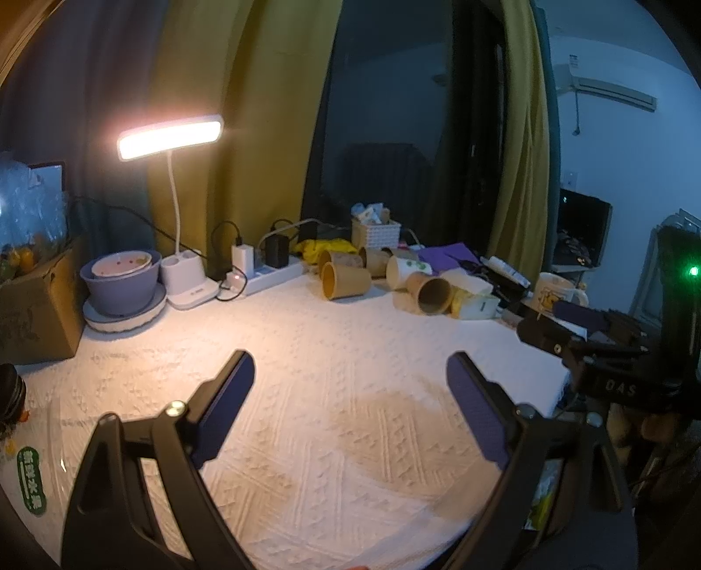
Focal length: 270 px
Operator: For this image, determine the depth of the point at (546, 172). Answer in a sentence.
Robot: Looking through the camera, the point at (546, 172) is about 968 mm away.
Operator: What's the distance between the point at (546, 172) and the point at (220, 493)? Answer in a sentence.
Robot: In the real scene, the point at (546, 172) and the point at (220, 493) are separated by 1537 mm, point to point.
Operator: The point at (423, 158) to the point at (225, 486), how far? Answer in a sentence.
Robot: The direct distance between the point at (423, 158) and the point at (225, 486) works out to 1225 mm.
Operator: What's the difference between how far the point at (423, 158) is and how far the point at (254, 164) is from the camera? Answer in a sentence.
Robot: Taking the point at (254, 164) as the reference, the point at (423, 158) is farther away by 546 mm.
